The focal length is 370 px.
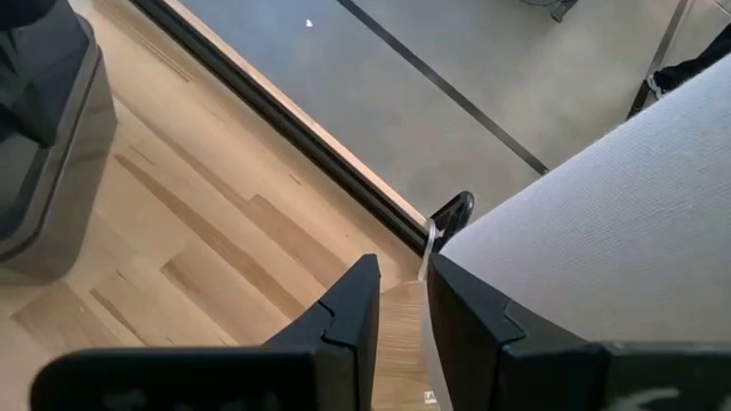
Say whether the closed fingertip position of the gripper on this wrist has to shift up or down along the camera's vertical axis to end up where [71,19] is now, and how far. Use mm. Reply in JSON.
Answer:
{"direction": "up", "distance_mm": 141}

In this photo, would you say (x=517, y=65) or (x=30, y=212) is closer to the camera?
(x=30, y=212)

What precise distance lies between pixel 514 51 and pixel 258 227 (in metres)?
2.324

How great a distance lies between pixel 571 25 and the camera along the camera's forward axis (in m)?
2.599

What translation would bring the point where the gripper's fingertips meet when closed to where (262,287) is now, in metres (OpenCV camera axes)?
(-0.112, 0.057, 0.239)

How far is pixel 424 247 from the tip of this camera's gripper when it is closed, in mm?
310

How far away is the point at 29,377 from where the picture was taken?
0.267 m

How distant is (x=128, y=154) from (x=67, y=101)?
0.366 ft

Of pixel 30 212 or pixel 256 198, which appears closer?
pixel 30 212

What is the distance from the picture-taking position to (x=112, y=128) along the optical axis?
1.154 feet

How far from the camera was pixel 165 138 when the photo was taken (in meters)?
0.374

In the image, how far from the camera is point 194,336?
313 mm

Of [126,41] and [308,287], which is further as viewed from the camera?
[126,41]

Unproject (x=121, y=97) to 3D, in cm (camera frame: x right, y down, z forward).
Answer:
(-25.5, -11.2, 37.7)

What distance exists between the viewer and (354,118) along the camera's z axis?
1611 mm

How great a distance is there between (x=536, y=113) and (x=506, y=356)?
7.388ft

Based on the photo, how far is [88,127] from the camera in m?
0.293

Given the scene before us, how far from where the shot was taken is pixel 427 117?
5.812 feet

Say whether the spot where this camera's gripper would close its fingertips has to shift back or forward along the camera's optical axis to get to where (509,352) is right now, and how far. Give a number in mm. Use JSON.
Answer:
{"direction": "back", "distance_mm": 51}

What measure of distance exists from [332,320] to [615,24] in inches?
143.14

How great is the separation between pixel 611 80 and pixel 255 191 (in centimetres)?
283.7

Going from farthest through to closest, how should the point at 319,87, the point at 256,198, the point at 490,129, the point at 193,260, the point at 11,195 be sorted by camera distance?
the point at 490,129, the point at 319,87, the point at 256,198, the point at 193,260, the point at 11,195

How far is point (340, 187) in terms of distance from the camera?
41.9 centimetres

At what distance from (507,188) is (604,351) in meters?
1.823

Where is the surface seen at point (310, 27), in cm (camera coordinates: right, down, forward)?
(-28.5, -85.0, 175.6)

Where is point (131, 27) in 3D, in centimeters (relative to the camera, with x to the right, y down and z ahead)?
(-26.9, -20.2, 41.5)

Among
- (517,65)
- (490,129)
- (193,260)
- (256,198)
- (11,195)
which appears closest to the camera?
(11,195)
